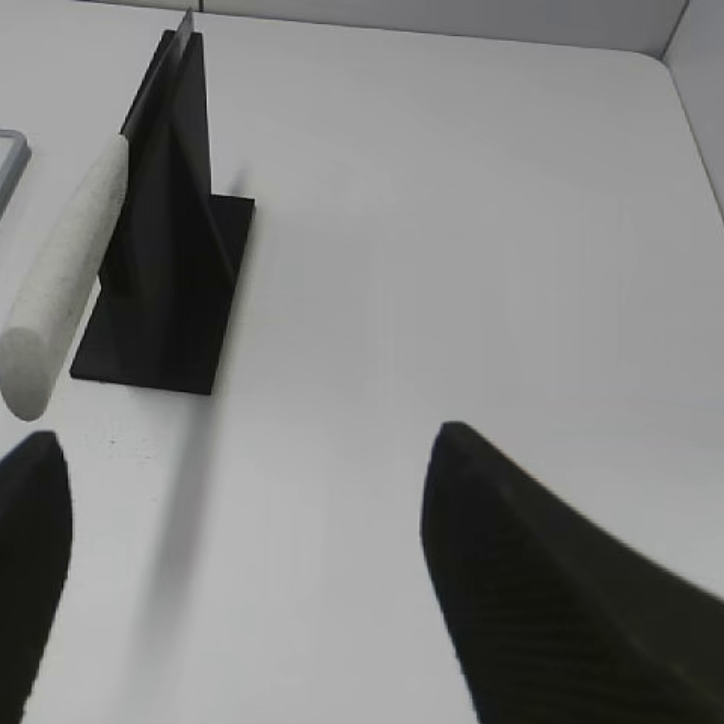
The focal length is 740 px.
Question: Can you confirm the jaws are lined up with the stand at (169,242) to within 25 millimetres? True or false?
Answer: False.

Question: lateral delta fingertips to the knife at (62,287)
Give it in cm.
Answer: Left: 6.1 centimetres.

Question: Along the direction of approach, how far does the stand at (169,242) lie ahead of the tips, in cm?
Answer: 26.6 centimetres.

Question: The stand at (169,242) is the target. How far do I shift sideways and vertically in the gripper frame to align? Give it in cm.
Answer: Left: 3.7 centimetres / down: 4.0 centimetres.

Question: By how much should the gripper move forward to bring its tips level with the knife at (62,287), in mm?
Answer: 133 millimetres.

